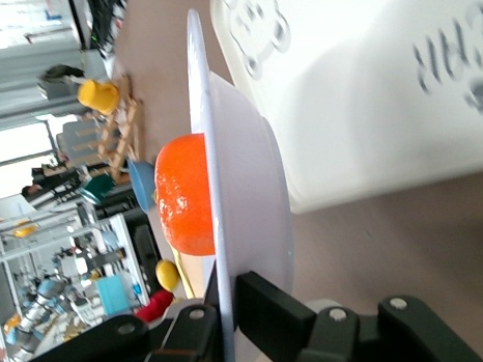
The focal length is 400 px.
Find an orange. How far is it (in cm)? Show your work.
Location: (180, 165)
Edge pixels: (177, 138), (188, 254)
Size in the image = √((188 − 177)² + (254 − 138)²) = 117 px
Real size ≈ 5.8 cm
Depth = focal length × real size ÷ size in the image = 400 × 5.8 ÷ 117 = 19.8 cm
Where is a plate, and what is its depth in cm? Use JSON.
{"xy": [252, 224], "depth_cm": 14.5}
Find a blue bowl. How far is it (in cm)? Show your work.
Location: (142, 172)
Edge pixels: (141, 162), (143, 211)
Size in the image = √((143 − 141)² + (211 − 162)²) = 49 px
Real size ≈ 12.4 cm
Depth = focal length × real size ÷ size in the image = 400 × 12.4 ÷ 49 = 101.2 cm
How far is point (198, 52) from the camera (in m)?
0.153
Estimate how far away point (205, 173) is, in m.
0.182
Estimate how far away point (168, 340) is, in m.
0.103
